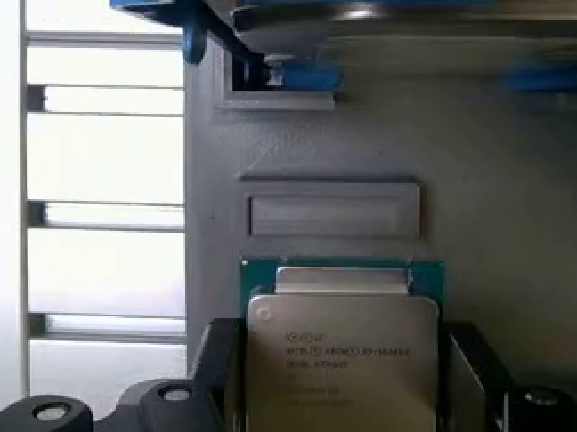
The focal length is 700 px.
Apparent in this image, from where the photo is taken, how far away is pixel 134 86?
227 millimetres

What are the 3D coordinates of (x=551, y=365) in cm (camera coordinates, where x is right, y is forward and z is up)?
(8.6, 23.4, -4.8)

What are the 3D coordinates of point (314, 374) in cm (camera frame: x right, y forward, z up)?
(0.5, 14.1, -3.1)

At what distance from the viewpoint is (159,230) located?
23.5 cm

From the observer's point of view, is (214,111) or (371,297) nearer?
(371,297)

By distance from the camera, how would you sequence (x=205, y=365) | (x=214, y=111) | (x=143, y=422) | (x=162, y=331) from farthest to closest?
(x=162, y=331) > (x=214, y=111) > (x=205, y=365) > (x=143, y=422)

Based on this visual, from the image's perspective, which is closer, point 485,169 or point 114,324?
point 485,169

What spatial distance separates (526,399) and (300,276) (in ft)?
0.18

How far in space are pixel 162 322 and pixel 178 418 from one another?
5.69 inches

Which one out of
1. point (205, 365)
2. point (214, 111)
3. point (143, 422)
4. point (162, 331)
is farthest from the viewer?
point (162, 331)

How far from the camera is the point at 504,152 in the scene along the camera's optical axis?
0.725 feet

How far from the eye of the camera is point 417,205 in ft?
0.70

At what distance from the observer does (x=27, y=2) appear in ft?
0.73

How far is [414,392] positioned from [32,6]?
17.0 cm

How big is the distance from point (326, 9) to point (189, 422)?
0.06 metres

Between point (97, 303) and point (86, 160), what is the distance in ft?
0.16

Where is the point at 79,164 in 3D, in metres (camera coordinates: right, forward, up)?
(-0.069, 0.231, 0.017)

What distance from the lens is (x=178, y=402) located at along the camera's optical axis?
0.10m

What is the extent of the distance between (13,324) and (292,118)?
0.387 ft

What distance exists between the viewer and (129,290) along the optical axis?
23.8 cm

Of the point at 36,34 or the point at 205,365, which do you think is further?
the point at 36,34

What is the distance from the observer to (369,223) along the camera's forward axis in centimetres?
21.4

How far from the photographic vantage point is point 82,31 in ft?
0.73
